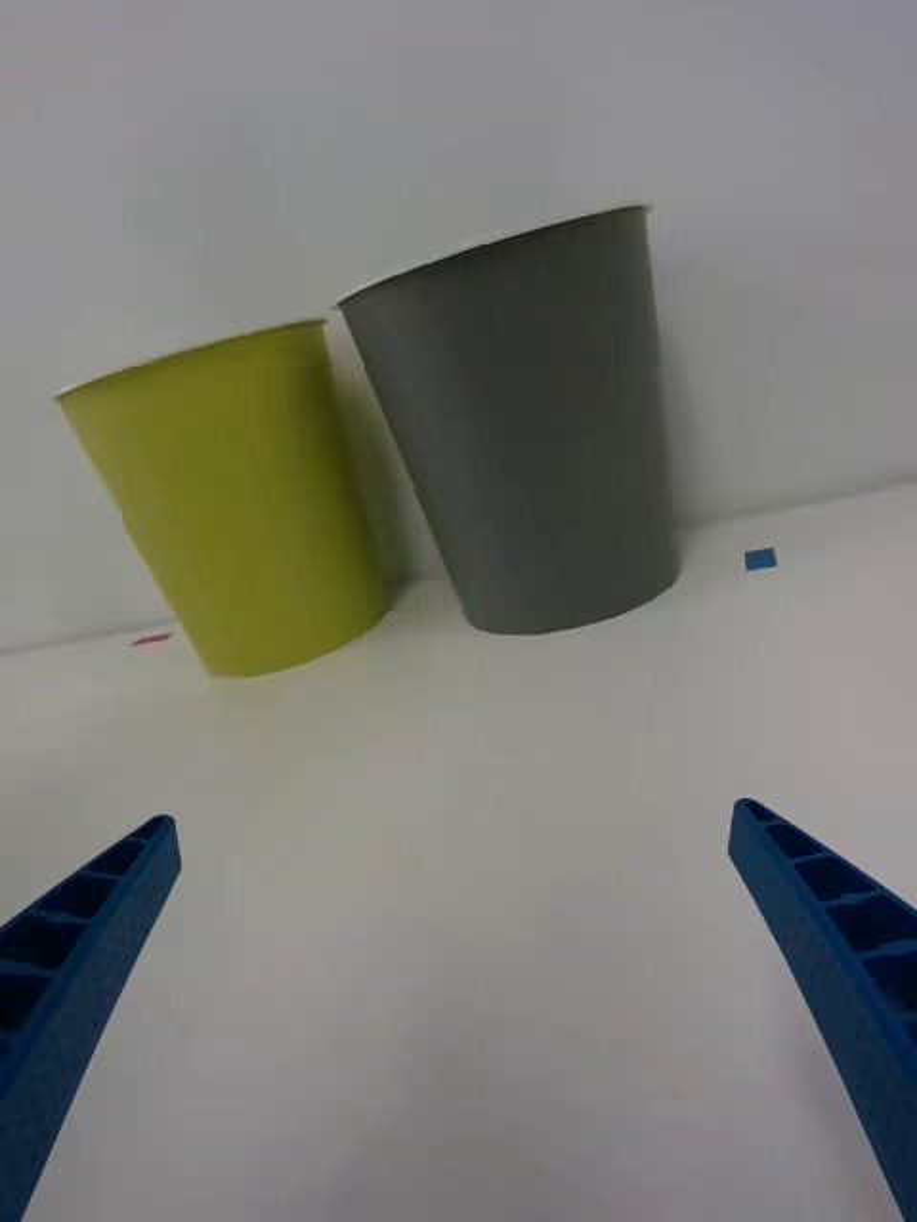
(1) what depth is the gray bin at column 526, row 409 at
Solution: roughly 16.6 inches
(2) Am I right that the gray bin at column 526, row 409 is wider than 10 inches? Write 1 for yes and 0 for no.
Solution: 0
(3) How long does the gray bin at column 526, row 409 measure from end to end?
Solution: roughly 8.9 inches
